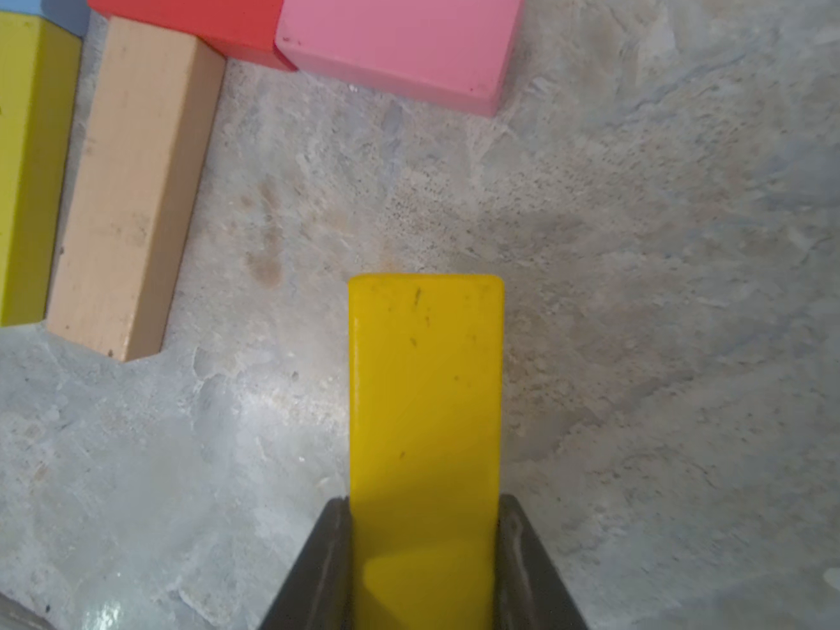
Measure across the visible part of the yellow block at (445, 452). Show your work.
True size: about 2.8 cm
Edge pixels: (350, 452), (499, 452)
Size in pixels = 499 - 350 = 149 px
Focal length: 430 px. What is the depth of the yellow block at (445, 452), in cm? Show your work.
Depth = focal length * true size / size in pixels = 430 * 2.8 / 149 = 8.1 cm
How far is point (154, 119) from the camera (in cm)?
12.3
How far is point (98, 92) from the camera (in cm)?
12.6
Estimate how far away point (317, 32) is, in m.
0.113
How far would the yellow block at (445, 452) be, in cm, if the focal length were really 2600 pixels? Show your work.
Depth = focal length * true size / size in pixels = 2600 * 2.8 / 149 = 48.9 cm
